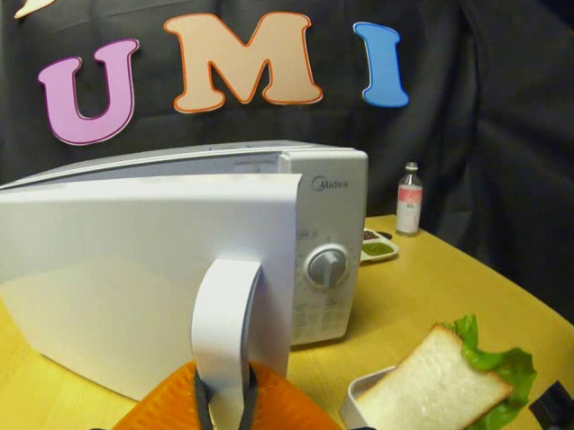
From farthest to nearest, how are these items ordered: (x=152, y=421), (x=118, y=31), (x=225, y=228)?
(x=118, y=31) → (x=225, y=228) → (x=152, y=421)

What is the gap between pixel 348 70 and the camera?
2.151ft

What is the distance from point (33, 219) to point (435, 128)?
940 millimetres

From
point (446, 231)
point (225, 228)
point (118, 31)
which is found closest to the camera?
point (225, 228)

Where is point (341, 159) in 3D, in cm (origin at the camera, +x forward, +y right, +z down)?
(24.9, 5.0, -5.6)

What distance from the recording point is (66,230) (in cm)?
12.6

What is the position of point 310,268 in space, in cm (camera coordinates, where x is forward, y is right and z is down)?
(27.4, 2.4, 5.8)

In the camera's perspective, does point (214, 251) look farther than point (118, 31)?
No

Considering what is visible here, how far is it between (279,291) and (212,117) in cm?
61.0

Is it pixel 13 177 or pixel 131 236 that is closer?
pixel 131 236

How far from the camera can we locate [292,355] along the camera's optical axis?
31.0 cm

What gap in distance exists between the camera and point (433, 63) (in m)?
0.69

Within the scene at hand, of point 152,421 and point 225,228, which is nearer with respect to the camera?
point 152,421

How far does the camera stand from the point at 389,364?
0.29 meters

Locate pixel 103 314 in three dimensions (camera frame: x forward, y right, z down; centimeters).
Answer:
(14.5, -11.5, 7.2)

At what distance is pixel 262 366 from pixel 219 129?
0.63 metres

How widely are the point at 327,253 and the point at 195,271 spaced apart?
170 millimetres

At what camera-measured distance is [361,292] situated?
0.45 meters

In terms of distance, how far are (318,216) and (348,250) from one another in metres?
0.05

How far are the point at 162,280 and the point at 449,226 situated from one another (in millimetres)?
1005

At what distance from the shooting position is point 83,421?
0.16 metres

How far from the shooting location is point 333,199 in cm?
25.8

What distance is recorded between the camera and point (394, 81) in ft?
2.26
